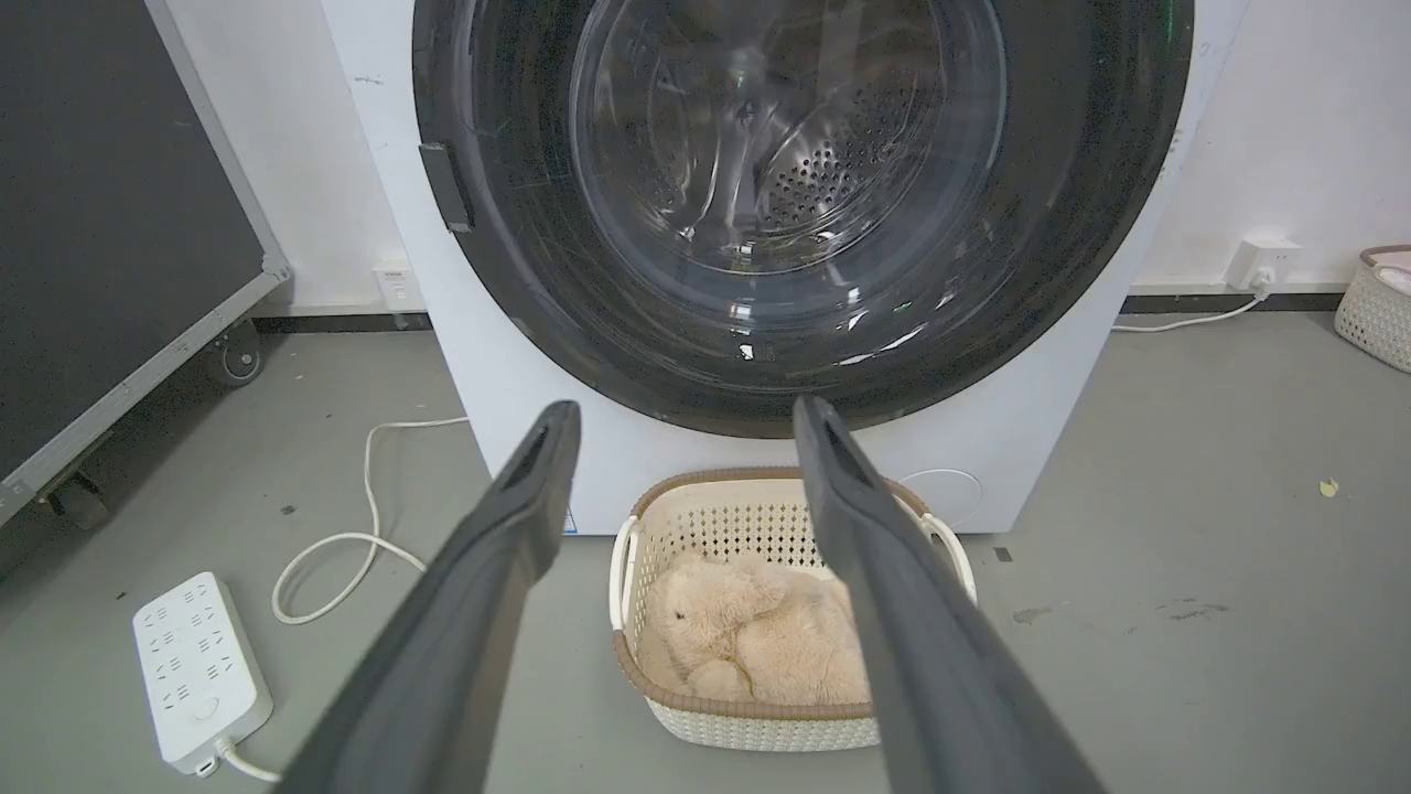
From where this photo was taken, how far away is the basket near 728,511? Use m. 0.595 m, roughly.
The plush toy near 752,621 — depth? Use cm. The camera is 49.1 cm from the plush toy near 752,621.
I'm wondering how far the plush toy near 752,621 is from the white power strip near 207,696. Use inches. About 22.7 in.
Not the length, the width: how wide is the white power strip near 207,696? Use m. Just about 0.111 m.
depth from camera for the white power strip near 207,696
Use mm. 538 mm, roughly.
